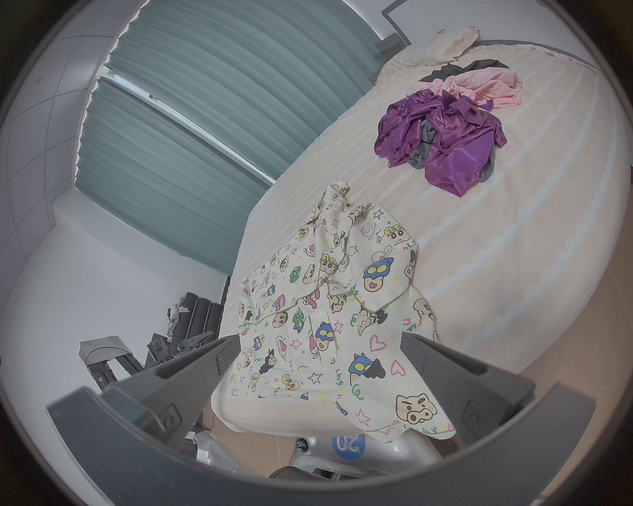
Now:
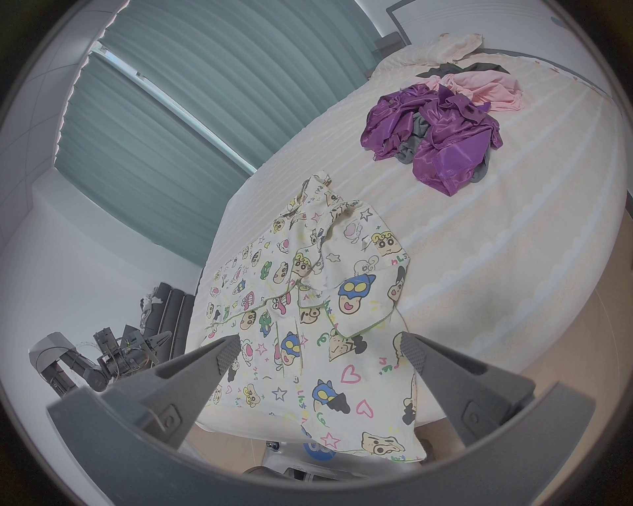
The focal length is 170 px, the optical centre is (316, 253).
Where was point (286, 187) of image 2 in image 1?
[307, 196]
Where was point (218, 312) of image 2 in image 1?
[249, 313]
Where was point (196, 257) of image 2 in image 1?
[222, 265]
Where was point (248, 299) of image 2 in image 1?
[280, 301]
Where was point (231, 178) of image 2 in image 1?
[250, 190]
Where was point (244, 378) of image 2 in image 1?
[281, 370]
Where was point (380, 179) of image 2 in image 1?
[396, 184]
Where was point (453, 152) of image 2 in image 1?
[460, 155]
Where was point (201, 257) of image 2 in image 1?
[227, 265]
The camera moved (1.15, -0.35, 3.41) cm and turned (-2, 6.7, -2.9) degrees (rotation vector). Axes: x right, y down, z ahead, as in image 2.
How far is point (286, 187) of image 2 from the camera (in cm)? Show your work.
Same point in image 1: (307, 196)
Lens distortion: small
Without the rotation = (307, 196) rotated by (2, -6.7, 2.9) degrees = (290, 188)
Parallax in x = 290 - 286 = 4 px, too small to triangulate
Depth by eye: about 60.6 cm
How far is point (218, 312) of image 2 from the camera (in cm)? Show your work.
Same point in image 1: (249, 313)
Lens distortion: too large to triangulate
Depth by eye: about 43.7 cm
